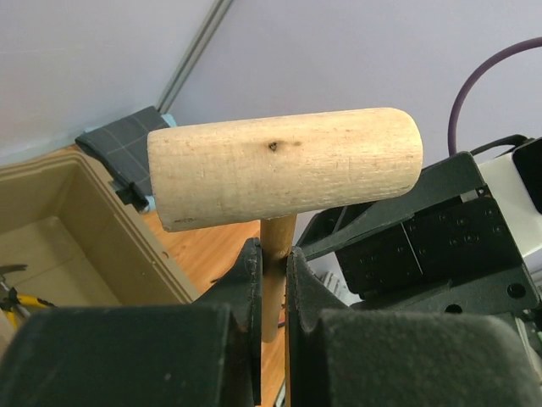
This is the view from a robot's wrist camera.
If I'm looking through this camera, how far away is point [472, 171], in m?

Its depth is about 0.173 metres.

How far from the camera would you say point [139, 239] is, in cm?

It's roughly 51.8 centimetres from the lens.

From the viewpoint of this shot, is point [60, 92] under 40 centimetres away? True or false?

False

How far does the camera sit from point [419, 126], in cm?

Estimated at 78.1 centimetres.

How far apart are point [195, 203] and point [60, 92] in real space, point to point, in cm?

It's about 69.5 centimetres.

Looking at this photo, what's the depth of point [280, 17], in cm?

I'd say 77.9 centimetres.

